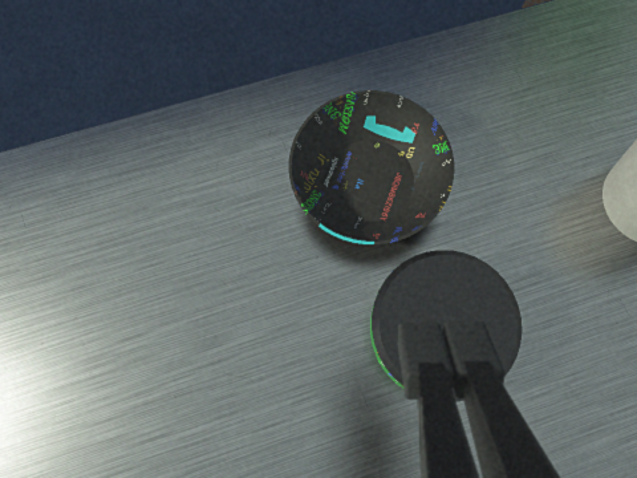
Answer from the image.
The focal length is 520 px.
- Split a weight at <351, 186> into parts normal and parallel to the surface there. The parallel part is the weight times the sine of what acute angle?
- 0°
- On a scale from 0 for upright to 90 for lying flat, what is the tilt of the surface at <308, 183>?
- 41°
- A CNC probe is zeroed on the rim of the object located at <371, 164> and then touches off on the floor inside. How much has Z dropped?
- 25 millimeters
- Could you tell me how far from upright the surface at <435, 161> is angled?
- 39°
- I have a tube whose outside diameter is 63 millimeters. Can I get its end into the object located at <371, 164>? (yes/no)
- yes
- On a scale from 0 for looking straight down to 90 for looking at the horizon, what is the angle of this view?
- 16°
